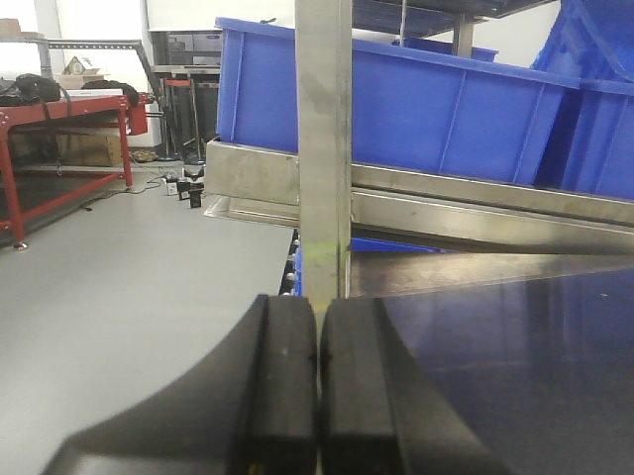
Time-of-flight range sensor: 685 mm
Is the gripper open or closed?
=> Closed, or nearly so
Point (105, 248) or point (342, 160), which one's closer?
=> point (342, 160)
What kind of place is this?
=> A workshop or warehouse
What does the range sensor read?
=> 685 mm
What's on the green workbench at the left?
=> The workbench at the left is red, not green, and it has black items on it.
